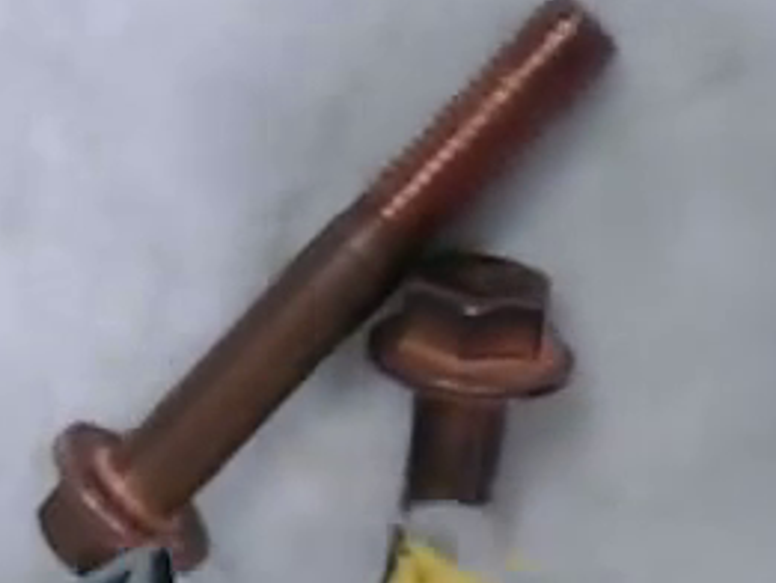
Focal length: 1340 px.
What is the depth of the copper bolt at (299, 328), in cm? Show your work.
Physical size ≈ 7.7 cm
Opposite edges: (68, 560), (600, 28)
Size in the image = √((600 - 68)² + (560 - 28)²) = 752 px
Depth = focal length · physical size / size in the image = 1340 · 7.7 / 752 = 13.7 cm
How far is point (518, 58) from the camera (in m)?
0.131
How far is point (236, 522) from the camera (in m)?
0.156
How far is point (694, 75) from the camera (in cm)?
13.4
